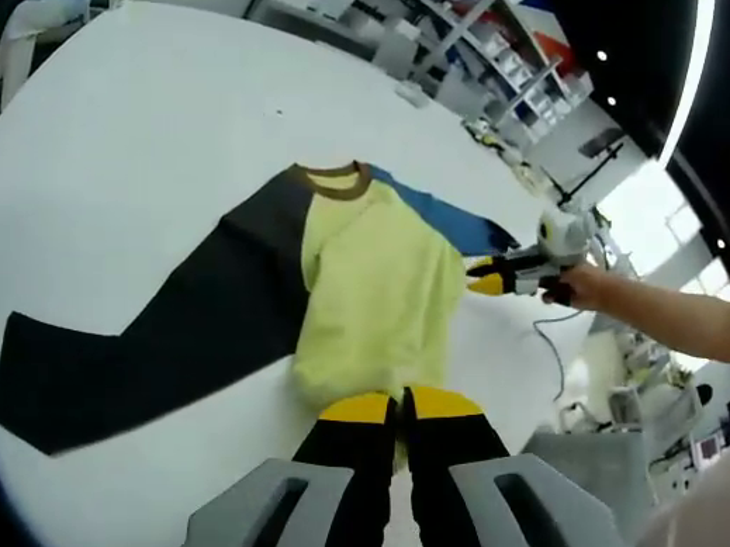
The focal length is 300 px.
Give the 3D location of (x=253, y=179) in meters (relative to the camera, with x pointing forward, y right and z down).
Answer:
(0.311, -0.128, -0.103)

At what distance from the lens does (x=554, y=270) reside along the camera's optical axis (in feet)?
1.151

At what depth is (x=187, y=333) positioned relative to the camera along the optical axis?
0.187 metres

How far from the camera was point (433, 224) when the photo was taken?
18.48 inches

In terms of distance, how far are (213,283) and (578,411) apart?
2596 mm

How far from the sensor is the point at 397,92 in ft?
2.957

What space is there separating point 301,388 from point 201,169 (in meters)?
0.241

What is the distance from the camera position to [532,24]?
2.447 m

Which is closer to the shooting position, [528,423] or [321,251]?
[321,251]

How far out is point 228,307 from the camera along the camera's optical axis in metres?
0.218

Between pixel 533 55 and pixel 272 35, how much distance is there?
3.608 m

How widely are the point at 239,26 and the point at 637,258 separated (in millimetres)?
6162

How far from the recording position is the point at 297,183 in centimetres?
34.2

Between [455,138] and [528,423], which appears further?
[455,138]

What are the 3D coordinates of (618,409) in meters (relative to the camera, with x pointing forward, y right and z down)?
(1.282, 1.611, 0.964)

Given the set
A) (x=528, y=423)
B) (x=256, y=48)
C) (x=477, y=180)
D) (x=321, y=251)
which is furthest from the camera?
(x=477, y=180)

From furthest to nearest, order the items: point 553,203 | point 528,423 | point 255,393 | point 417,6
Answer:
point 417,6
point 553,203
point 528,423
point 255,393

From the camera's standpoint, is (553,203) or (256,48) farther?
(553,203)

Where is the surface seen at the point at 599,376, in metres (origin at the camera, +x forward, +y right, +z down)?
(2.630, 2.766, 1.332)

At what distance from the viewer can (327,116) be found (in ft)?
1.622

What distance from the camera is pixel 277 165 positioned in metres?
0.346

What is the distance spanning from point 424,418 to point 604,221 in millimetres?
4264

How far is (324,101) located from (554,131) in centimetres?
586.2
